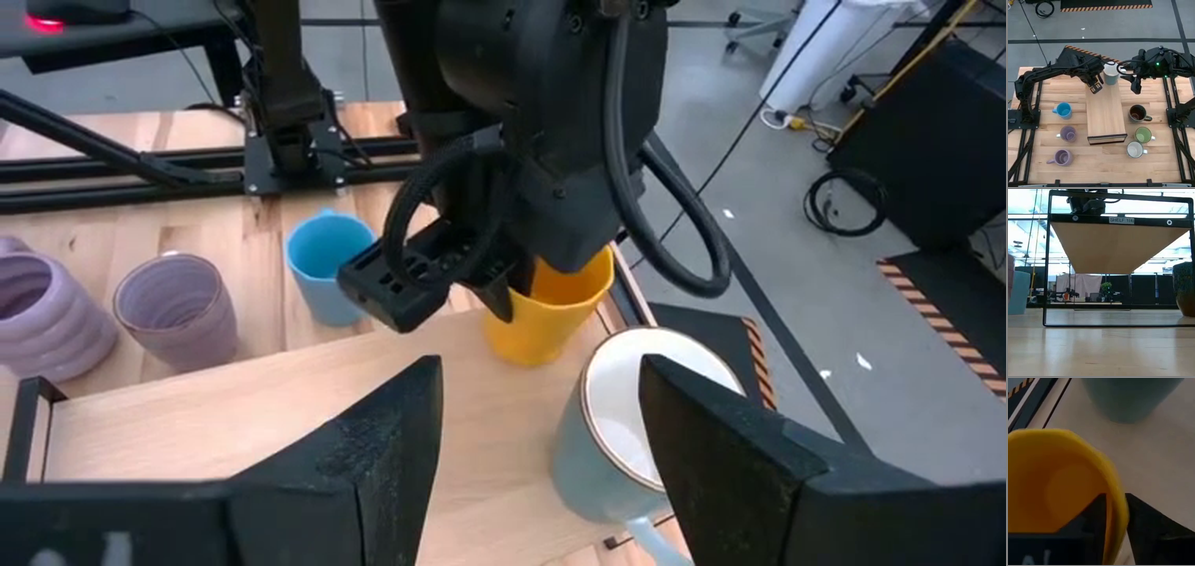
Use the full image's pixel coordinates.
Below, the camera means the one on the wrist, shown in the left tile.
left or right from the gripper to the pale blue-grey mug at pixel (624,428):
Right.
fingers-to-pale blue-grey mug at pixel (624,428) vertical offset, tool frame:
10.4 cm down.
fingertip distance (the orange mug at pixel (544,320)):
23.1 cm.
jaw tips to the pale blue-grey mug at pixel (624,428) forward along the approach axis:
12.2 cm.
